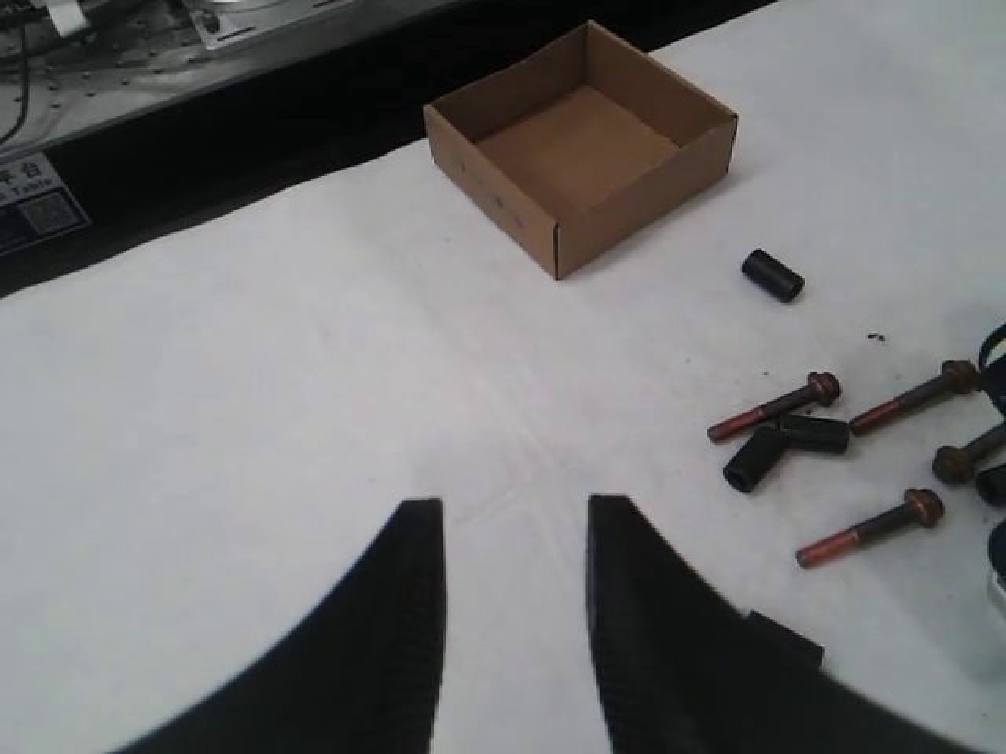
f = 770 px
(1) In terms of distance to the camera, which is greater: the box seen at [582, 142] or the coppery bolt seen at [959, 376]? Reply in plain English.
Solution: Farther: the box
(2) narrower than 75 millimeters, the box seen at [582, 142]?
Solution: No
